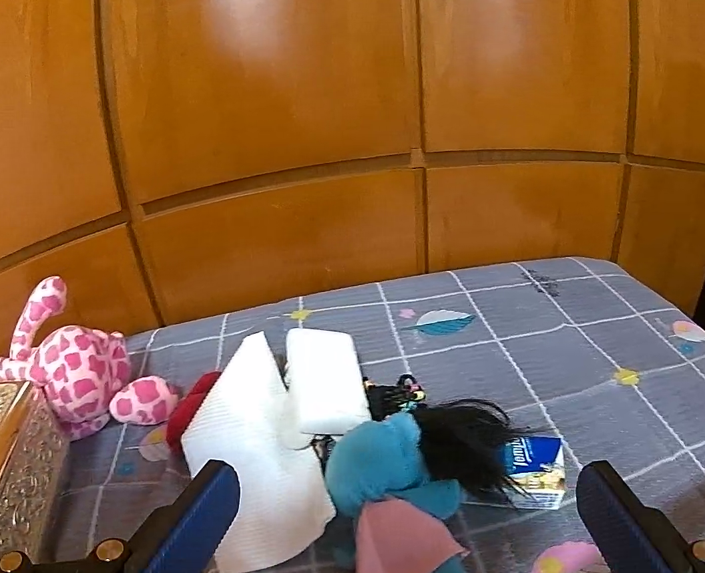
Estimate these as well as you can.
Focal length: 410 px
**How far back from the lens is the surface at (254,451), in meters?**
0.292 meters

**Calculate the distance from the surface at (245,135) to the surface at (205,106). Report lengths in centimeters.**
6.6 centimeters

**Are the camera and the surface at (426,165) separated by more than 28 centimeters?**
yes

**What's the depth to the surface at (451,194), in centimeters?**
57.0 centimeters

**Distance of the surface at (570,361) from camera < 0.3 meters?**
no

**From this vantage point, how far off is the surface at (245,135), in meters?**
0.486 meters

